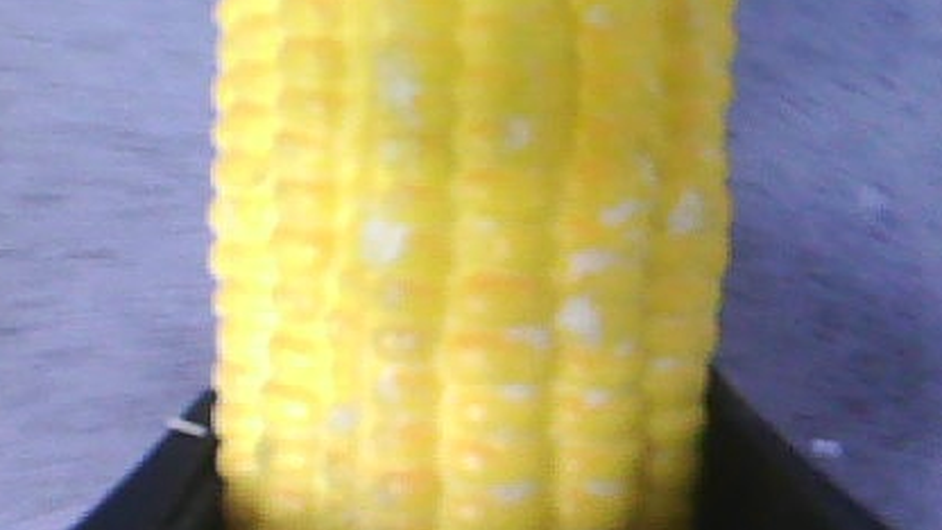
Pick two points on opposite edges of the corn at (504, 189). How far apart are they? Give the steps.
Real span ~ 4.9 cm
Opposite edges: (214, 180), (728, 196)
Span in the image = sqrt((728 - 214)**2 + (196 - 180)**2) = 514 px
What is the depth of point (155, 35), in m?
0.23
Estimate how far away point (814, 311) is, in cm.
23.3
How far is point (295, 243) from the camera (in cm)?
9.6
